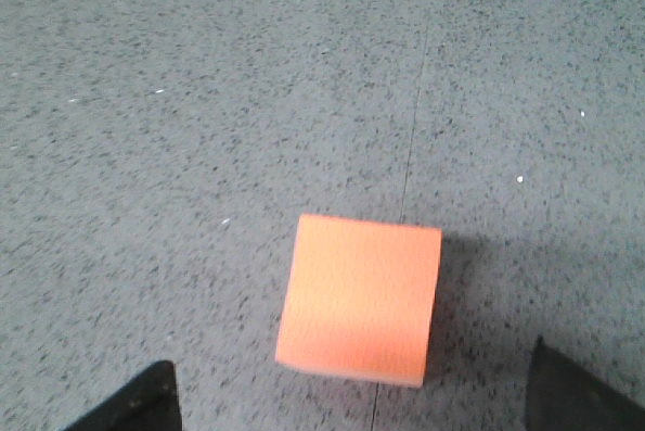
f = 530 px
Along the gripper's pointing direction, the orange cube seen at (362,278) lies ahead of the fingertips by 3.9 in.
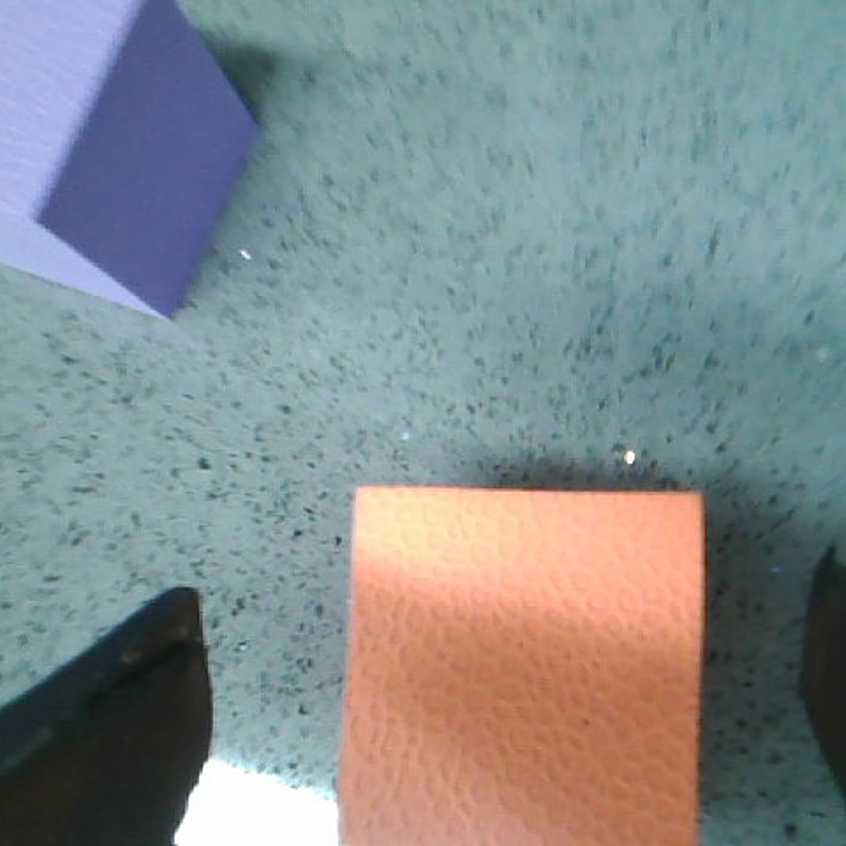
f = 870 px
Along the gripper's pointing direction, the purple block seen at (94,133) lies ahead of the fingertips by 3.6 in.
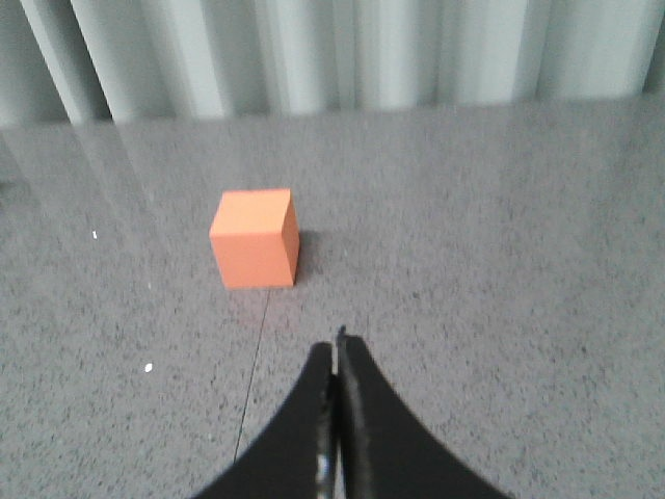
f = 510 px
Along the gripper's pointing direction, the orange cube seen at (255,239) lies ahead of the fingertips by 11.1 in.
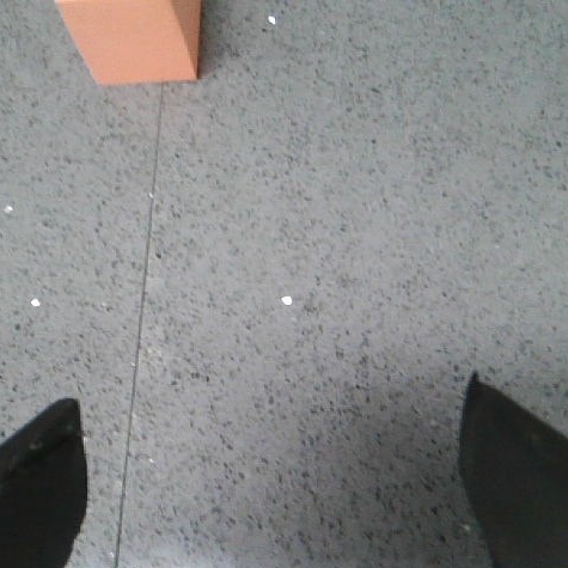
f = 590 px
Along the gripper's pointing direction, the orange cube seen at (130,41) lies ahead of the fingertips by 9.7 in.
